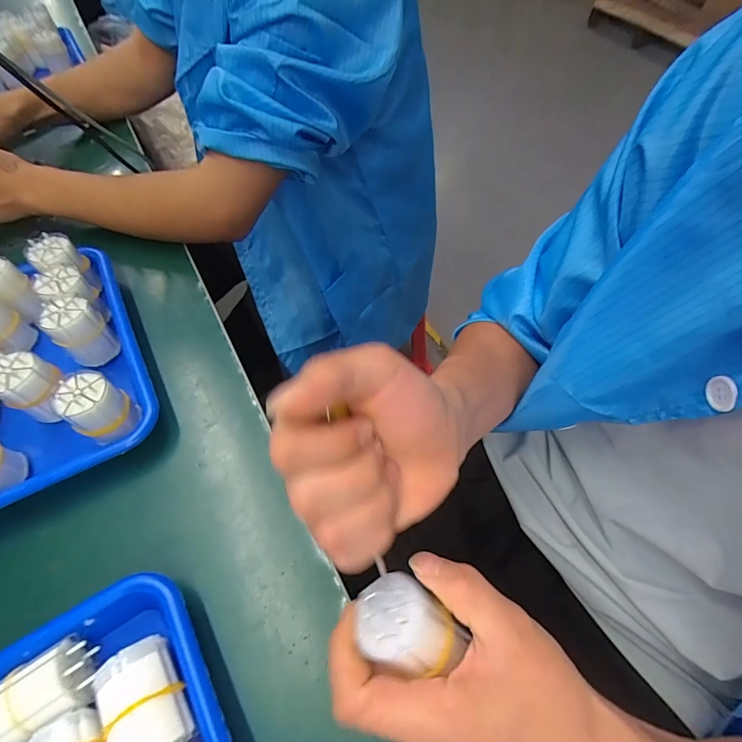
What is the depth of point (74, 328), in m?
0.333
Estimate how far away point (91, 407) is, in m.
0.296
